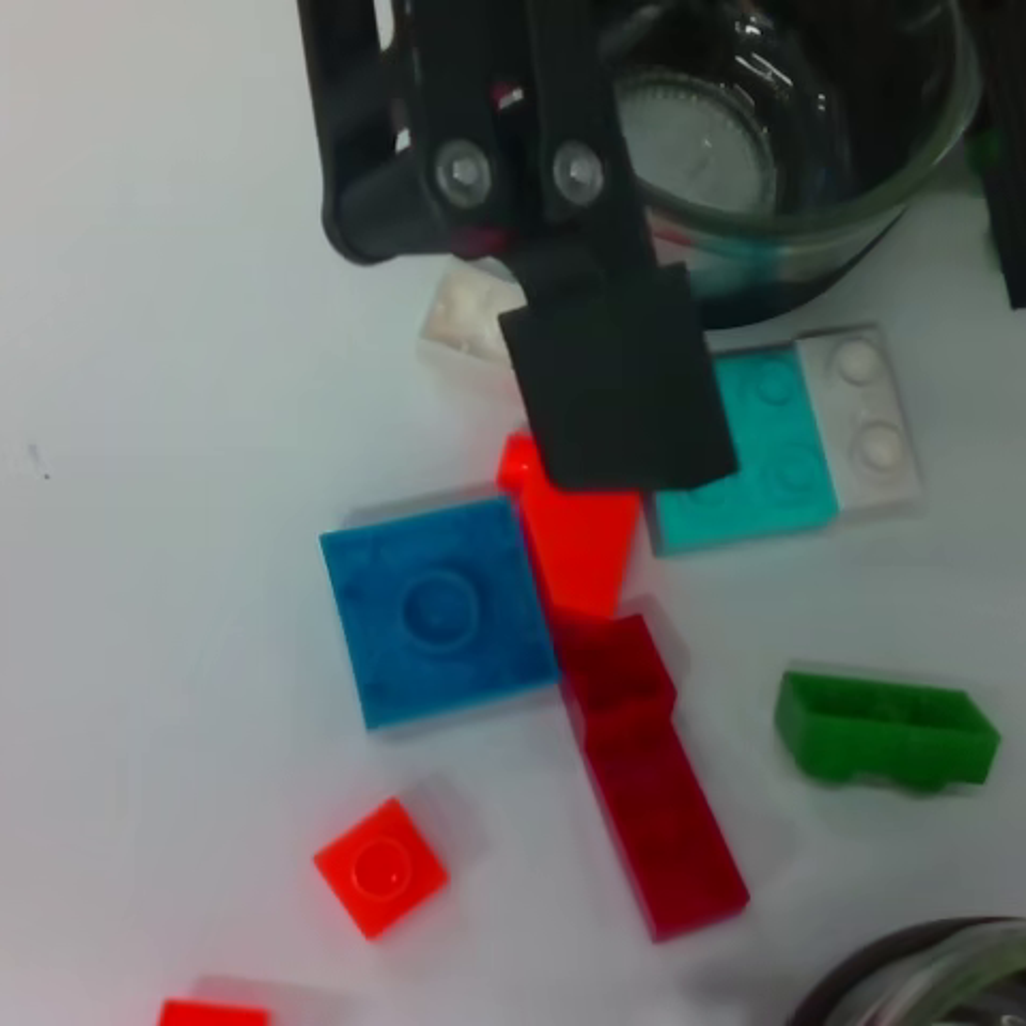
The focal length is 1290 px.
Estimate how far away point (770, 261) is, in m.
0.199
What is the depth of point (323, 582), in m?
0.213
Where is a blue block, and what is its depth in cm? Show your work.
Pixel: (445, 631)
Opposite edges: (345, 633), (534, 585)
Size in pixels = √((534 − 345)² + (633 − 585)²) = 195 px
Physical size ≈ 3.1 cm
Depth = focal length × physical size / size in pixels = 1290 × 3.1 / 195 = 20.5 cm
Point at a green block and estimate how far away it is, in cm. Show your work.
Pixel: (926, 738)
Opposite edges: (777, 722), (998, 747)
Size in pixels = √((998 − 777)² + (747 − 722)²) = 222 px
Physical size ≈ 3.5 cm
Depth = focal length × physical size / size in pixels = 1290 × 3.5 / 222 = 20.3 cm
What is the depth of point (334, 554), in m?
0.209
